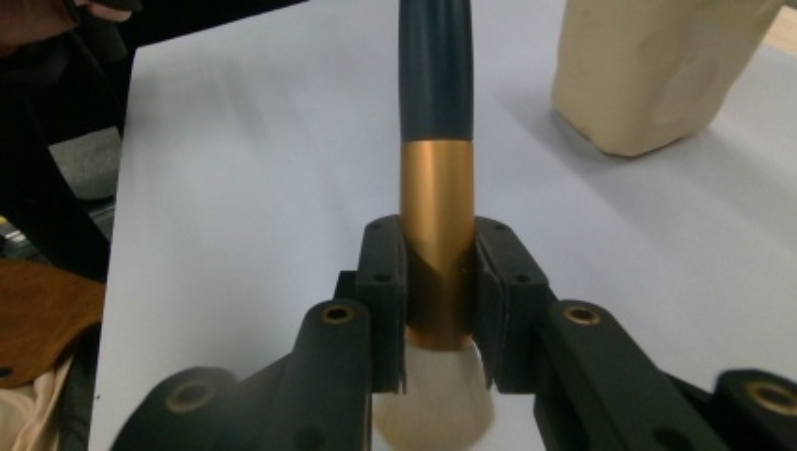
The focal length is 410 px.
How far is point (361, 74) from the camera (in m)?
0.362
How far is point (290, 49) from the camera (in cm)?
40.6
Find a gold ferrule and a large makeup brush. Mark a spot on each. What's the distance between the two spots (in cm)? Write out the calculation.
Gold ferrule: pixel (438, 222), depth ≈ 7.6 cm
Large makeup brush: pixel (435, 418), depth ≈ 7.7 cm
Offset in the image plane ≈ 3.7 cm
Depth offset = 7.7 - 7.6 = 0.1 cm
Total distance = sqrt(offset in the image plane^2 + depth offset^2) = sqrt(3.7^2 + 0.1^2) = 3.7 cm
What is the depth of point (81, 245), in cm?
45.0
